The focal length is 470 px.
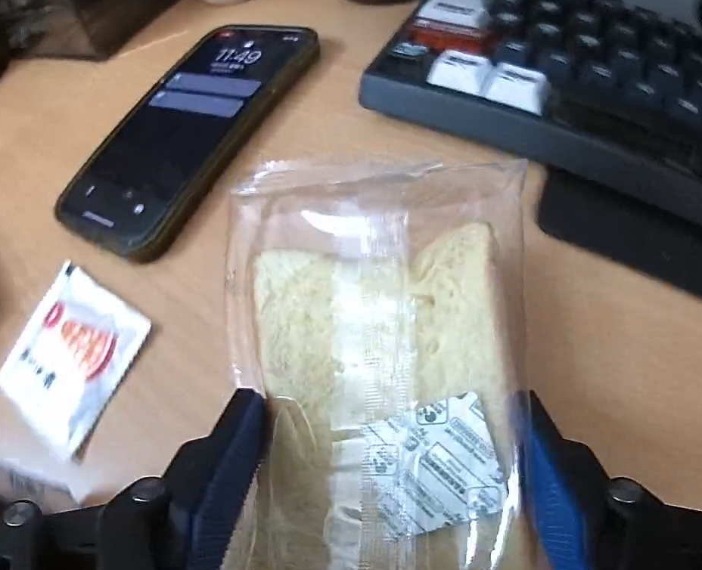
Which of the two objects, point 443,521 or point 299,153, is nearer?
point 443,521

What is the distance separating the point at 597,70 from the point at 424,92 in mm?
72

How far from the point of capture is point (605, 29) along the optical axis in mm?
162

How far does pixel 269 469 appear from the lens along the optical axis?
110 mm

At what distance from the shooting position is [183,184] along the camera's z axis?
0.597 feet

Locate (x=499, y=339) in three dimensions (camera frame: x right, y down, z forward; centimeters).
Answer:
(3.7, 1.3, 11.1)

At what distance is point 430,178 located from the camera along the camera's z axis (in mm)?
136

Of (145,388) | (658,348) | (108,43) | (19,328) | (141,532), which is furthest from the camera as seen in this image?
(108,43)

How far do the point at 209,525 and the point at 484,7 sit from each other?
0.219 m

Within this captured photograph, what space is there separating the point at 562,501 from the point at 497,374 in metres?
0.038

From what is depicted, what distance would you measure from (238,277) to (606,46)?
0.571 ft

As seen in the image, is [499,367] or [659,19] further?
[659,19]

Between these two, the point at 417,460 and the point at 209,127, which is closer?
the point at 417,460

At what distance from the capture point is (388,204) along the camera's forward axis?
0.433 ft

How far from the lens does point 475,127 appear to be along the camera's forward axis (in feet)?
0.552

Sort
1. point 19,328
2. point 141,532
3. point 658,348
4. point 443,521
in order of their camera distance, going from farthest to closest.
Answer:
point 19,328, point 658,348, point 443,521, point 141,532

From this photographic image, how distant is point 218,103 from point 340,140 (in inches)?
2.57

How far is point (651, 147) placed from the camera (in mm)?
139

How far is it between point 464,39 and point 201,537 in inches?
7.71

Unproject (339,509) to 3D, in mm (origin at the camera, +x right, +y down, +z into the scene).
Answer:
(-3, 53, 101)

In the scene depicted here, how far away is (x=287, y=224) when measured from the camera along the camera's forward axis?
0.138 m

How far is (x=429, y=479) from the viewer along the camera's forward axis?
99 millimetres

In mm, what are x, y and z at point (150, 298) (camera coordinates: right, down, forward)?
(-77, 5, 168)
